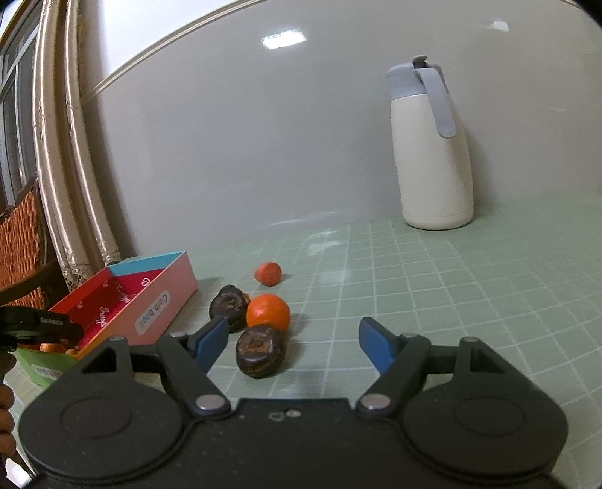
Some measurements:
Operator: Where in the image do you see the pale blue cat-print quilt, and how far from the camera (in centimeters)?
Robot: not in the image
